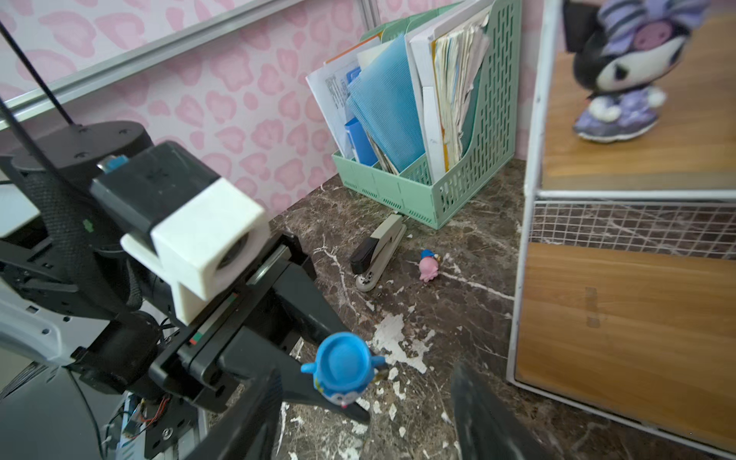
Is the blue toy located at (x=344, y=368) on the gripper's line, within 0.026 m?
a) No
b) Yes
b
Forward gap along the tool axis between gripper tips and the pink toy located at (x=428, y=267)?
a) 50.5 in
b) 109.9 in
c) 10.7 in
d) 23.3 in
c
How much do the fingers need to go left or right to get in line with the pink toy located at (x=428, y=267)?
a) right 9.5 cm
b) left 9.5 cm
a
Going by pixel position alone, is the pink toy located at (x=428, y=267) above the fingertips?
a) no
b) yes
b
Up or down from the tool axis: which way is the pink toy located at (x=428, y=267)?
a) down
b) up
a
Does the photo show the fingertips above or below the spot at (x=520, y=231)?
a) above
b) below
b
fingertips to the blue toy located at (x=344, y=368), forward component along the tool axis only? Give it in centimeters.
1.2 cm
